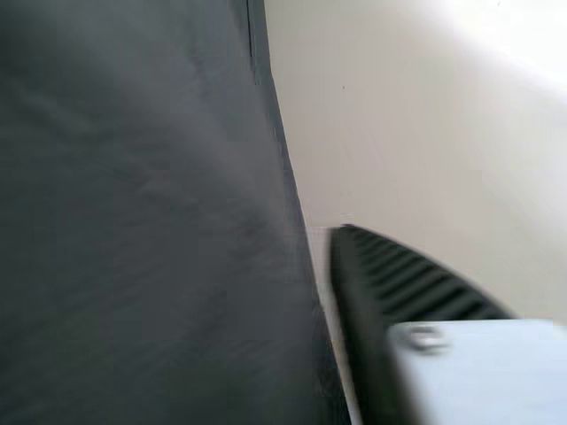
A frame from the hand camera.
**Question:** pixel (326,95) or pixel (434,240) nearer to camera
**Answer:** pixel (434,240)

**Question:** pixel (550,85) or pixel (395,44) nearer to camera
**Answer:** pixel (550,85)

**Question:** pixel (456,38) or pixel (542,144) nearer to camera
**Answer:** pixel (542,144)

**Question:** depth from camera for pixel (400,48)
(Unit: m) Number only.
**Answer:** 0.189

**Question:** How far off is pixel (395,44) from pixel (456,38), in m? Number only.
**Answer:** 0.032

